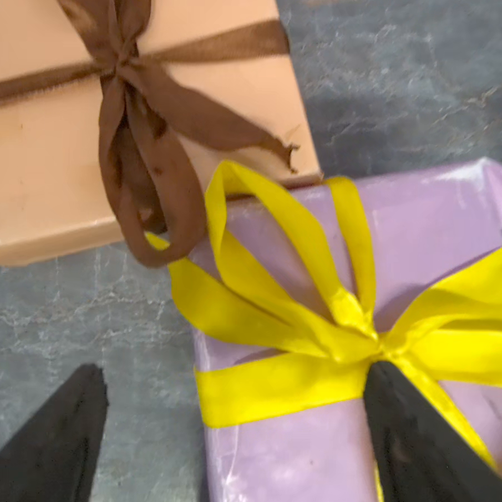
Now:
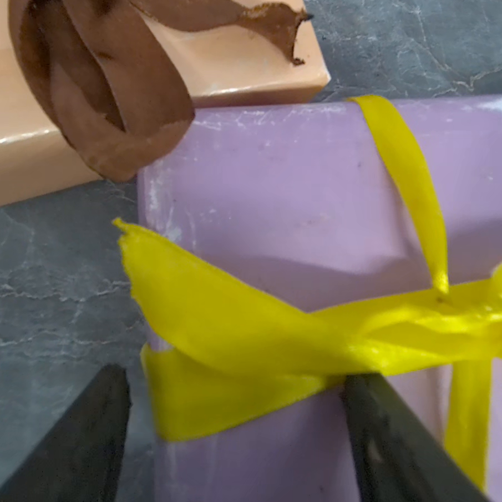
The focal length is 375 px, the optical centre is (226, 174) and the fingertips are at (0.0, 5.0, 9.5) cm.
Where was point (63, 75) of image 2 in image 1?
[129, 185]
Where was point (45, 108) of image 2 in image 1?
[116, 211]
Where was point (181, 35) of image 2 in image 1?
[210, 150]
